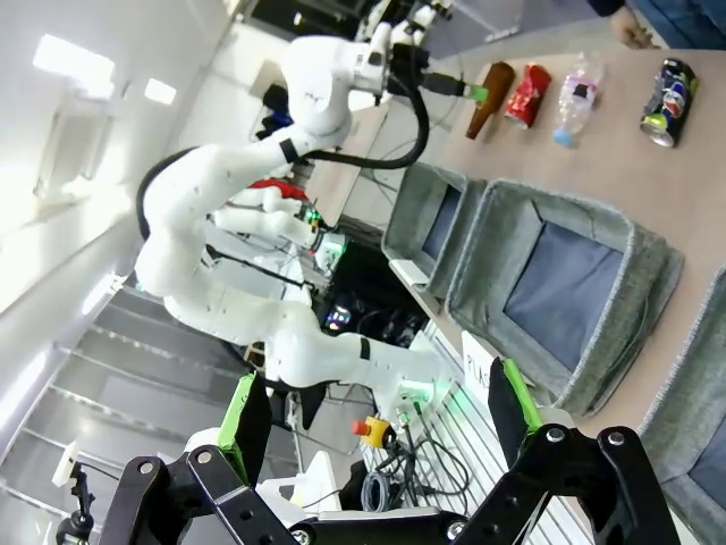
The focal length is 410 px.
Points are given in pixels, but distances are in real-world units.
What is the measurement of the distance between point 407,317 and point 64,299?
354.8 cm

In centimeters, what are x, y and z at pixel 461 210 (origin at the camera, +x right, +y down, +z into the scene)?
(16.0, -11.7, 66.2)

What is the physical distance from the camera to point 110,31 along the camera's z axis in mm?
2517

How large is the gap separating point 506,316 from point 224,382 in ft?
14.480

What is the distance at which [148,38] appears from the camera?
3.162 meters

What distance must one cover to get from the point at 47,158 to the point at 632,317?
11.709 ft

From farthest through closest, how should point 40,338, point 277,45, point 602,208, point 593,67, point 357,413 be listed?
point 277,45 → point 40,338 → point 357,413 → point 593,67 → point 602,208

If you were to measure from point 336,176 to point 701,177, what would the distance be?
1.848 meters

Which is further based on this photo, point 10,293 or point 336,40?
point 10,293

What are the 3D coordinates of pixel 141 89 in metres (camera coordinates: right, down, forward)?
(-2.332, -2.014, 3.568)

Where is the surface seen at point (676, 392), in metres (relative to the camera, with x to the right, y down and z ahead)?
(0.272, 0.096, 0.277)

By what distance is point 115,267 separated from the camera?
4.692 metres

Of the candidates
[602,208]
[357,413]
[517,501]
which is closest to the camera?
[517,501]

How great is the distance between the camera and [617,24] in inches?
19.37

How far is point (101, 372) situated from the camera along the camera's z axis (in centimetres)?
379.2

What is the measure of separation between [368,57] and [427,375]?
0.696 meters

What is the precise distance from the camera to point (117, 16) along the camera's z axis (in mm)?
2494

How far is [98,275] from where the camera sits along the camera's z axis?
4.252m

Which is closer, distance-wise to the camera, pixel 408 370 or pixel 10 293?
pixel 408 370

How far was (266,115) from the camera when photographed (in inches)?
217.89

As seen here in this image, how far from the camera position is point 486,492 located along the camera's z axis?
68.9 centimetres

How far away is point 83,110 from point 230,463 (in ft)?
12.333

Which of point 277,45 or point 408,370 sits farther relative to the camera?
point 277,45
